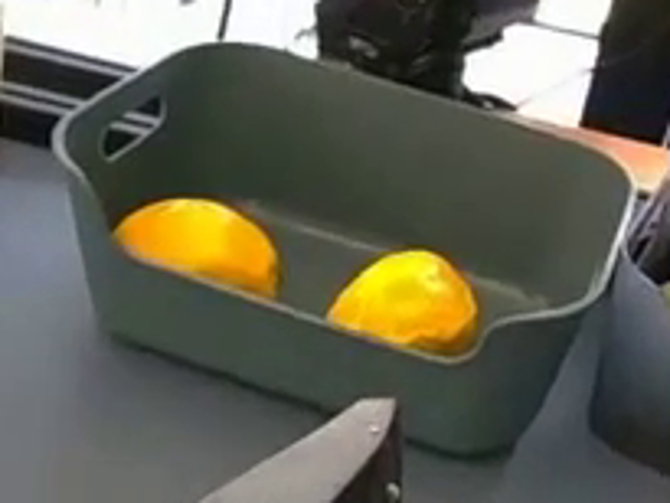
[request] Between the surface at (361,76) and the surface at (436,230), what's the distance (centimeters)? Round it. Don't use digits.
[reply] eight centimetres
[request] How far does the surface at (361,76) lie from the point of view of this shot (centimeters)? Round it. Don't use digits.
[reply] forty-seven centimetres
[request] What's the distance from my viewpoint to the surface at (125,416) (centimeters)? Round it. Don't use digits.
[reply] thirty-nine centimetres
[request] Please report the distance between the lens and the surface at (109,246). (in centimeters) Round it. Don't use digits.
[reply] thirty-nine centimetres
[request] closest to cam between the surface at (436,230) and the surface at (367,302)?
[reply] the surface at (367,302)
